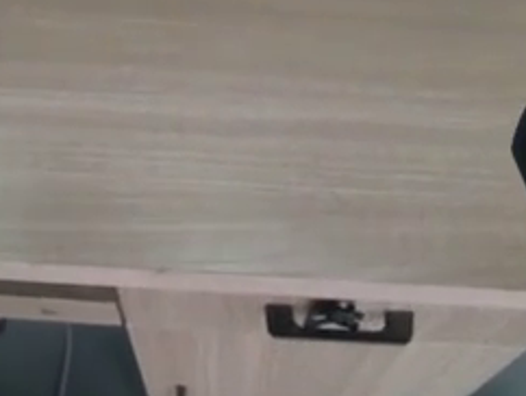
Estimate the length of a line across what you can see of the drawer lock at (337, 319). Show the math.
Actual size ≈ 10.6 cm
Edge pixels: (265, 316), (411, 324)
Apparent size = √((411 - 265)² + (324 - 316)²) = 146 px
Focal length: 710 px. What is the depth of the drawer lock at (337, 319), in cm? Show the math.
Distance = focal length · actual size / apparent size = 710 · 10.6 / 146 = 51.5 cm
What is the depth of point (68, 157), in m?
0.480
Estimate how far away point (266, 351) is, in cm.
62.3
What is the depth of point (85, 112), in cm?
49.9
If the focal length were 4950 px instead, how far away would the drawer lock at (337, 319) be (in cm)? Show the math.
Distance = focal length · actual size / apparent size = 4950 · 10.6 / 146 = 359.4 cm
